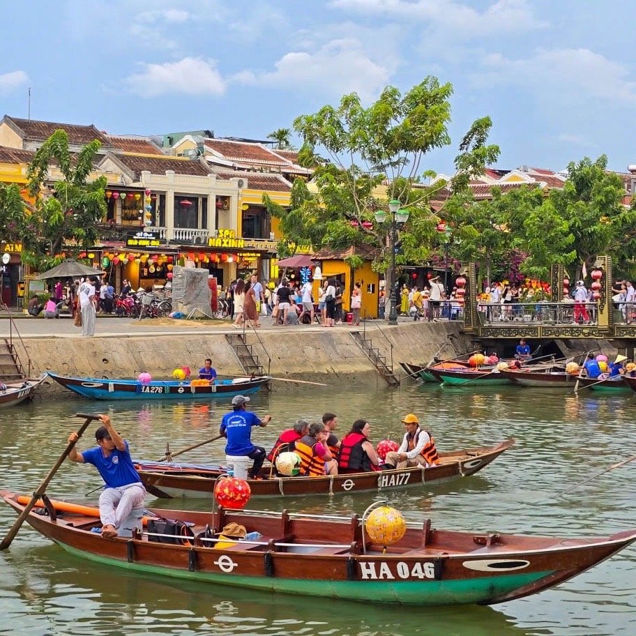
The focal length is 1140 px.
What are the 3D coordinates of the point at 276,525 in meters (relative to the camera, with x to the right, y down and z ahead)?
(-0.46, 2.30, 12.67)

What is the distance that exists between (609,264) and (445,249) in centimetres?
1375

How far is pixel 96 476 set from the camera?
18.0 metres

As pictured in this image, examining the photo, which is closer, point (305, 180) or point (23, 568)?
point (23, 568)

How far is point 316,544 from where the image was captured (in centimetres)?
1216

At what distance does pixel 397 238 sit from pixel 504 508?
23.7 metres

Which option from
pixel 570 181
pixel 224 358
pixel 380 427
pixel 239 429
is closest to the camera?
pixel 239 429

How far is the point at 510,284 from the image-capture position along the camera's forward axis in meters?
52.3

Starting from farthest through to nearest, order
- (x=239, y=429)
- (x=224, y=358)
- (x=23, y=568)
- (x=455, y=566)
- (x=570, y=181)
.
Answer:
1. (x=570, y=181)
2. (x=224, y=358)
3. (x=239, y=429)
4. (x=23, y=568)
5. (x=455, y=566)

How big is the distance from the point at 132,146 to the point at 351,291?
19483 mm

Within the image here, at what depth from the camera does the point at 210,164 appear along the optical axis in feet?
189

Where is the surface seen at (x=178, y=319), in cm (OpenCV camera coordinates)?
(-442, 3, 3625)

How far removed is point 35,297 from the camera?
128ft

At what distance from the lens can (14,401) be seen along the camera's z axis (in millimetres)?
25266

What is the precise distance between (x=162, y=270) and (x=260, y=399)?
2212cm

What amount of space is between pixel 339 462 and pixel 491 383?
1730cm

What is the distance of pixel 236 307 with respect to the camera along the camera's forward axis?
34781 mm

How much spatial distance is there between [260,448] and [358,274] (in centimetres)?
2574

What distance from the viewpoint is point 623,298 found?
38.3 m

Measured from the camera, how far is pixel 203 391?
2741 cm

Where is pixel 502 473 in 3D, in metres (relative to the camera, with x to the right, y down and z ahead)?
(3.06, 2.59, 18.94)

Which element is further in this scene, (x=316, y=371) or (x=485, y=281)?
(x=485, y=281)

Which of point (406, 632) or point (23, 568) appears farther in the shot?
point (23, 568)
